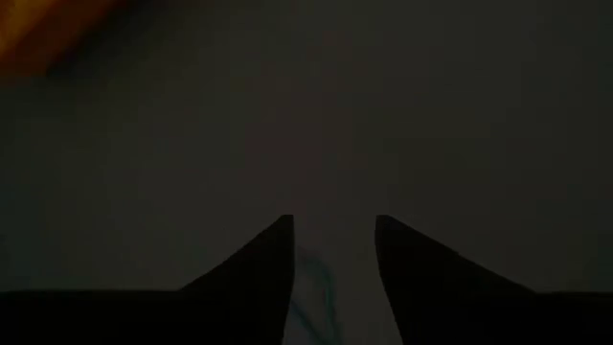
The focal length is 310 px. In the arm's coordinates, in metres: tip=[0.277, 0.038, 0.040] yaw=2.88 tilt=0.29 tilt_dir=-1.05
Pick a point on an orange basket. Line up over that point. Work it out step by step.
Orange basket: pixel (43, 24)
Spot straight below the gripper: (350, 197)
Gap right in the picture ≈ -0.127 m
Gap up in the picture ≈ 0.078 m
Picture right, in the arm's axes = (cos(yaw), sin(yaw)) = (cos(2.88), sin(2.88)) = (-0.966, 0.259)
Picture up, in the arm's axes = (-sin(yaw), cos(yaw)) = (-0.259, -0.966)
Move = gap right × picture right + gap up × picture up = -0.127 × (-0.966, 0.259) + 0.078 × (-0.259, -0.966) = (0.102, -0.108) m
New position = tip + move = (0.277, 0.038) + (0.102, -0.108) = (0.379, -0.070) m
Length of the move = √(0.102² + (-0.108)²) = 0.149 m
Lined up to begin with (within 0.02 m)? 0.149 ≥ 0.02, so no
